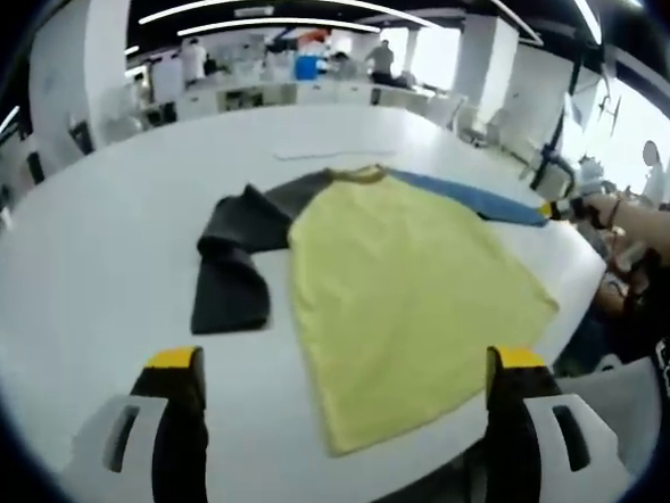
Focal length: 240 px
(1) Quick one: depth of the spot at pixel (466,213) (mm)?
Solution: 377 millimetres
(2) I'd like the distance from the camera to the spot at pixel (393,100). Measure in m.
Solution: 3.012 metres
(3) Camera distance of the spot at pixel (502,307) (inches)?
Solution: 9.8 inches
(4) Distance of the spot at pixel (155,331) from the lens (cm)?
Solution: 19.5 centimetres
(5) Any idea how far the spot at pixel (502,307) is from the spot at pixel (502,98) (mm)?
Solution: 4646 millimetres
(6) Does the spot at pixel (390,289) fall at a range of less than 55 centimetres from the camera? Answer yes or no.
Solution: Yes
